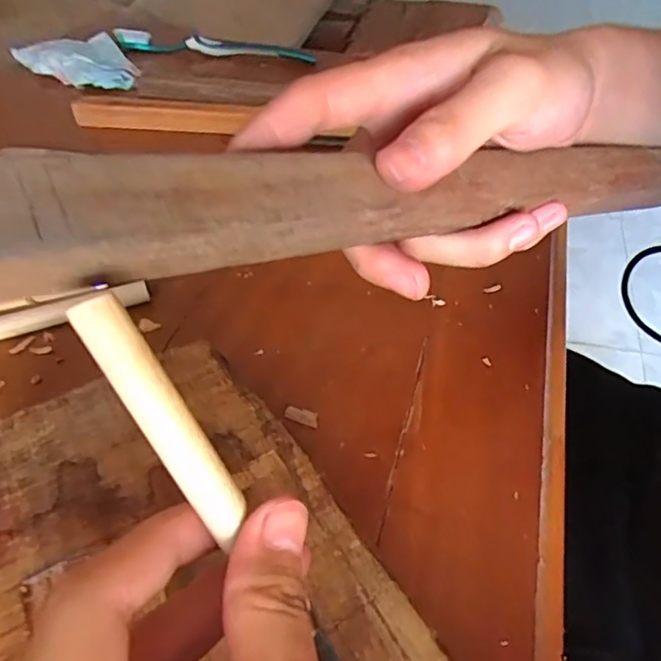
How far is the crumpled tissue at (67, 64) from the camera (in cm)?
53.6
